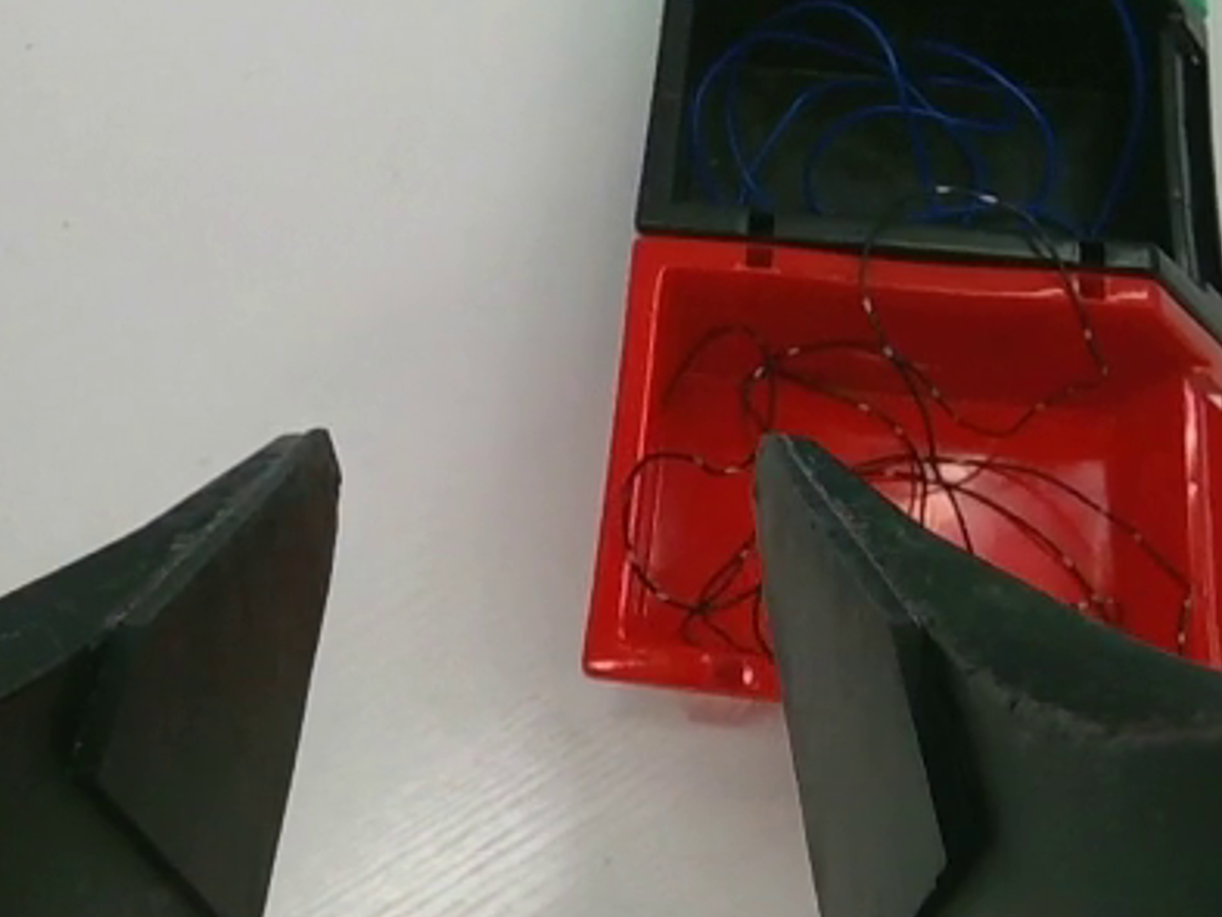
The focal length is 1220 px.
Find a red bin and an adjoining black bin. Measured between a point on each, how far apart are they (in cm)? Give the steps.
Red bin: pixel (925, 290), depth ~ 33.4 cm
Adjoining black bin: pixel (679, 73), depth ~ 36.1 cm
Gap across the image ~ 9.2 cm
Depth gap = 36.1 - 33.4 = 2.7 cm
Straight-line distance = sqrt(gap across the image**2 + depth gap**2) = sqrt(9.2**2 + 2.7**2) = 9.6 cm
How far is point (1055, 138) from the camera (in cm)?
42.7
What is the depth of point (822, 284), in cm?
34.2
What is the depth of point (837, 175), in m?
0.43
